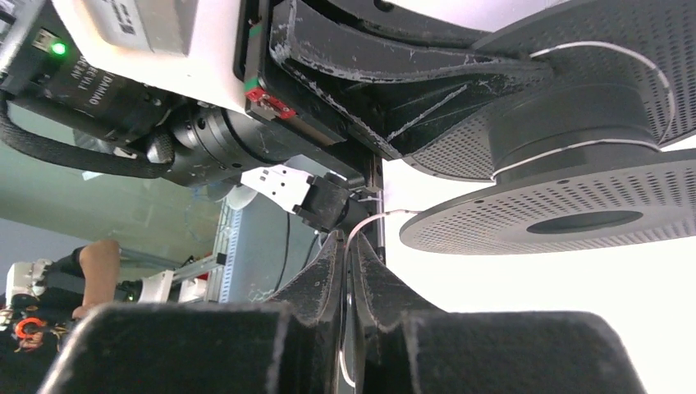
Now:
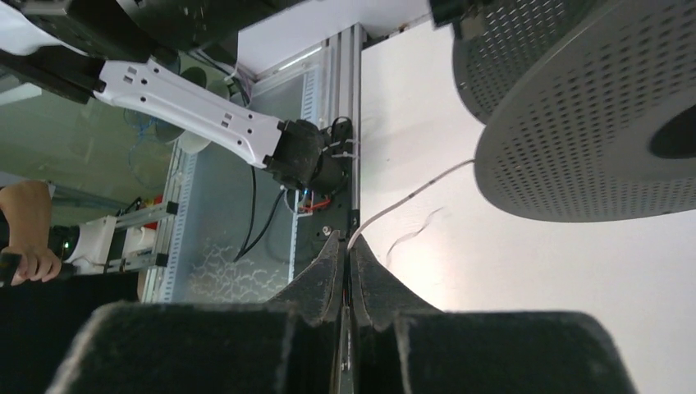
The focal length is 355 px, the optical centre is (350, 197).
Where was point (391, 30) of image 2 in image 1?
hidden
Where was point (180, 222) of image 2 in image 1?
[228, 271]
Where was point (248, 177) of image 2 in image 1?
[284, 226]
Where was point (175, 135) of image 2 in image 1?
[224, 193]
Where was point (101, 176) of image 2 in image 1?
[158, 238]
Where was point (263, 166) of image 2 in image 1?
[293, 213]
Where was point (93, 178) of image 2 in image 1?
[151, 240]
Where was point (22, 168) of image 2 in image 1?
[94, 235]
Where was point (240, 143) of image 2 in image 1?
[274, 193]
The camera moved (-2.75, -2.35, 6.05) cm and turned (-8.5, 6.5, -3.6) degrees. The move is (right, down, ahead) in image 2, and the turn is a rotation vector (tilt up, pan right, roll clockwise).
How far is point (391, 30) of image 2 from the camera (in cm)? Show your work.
Same point in image 1: hidden, so can't triangulate
Estimated depth ≈ 66.4 cm
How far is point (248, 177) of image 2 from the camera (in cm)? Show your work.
Same point in image 1: (284, 226)
Lens distortion: small
Without the rotation = (284, 226) rotated by (8.5, -6.5, 3.6) degrees = (241, 168)
Disparity in y = 168 - 177 = -9 px, too small to triangulate
Estimated depth ≈ 71.5 cm
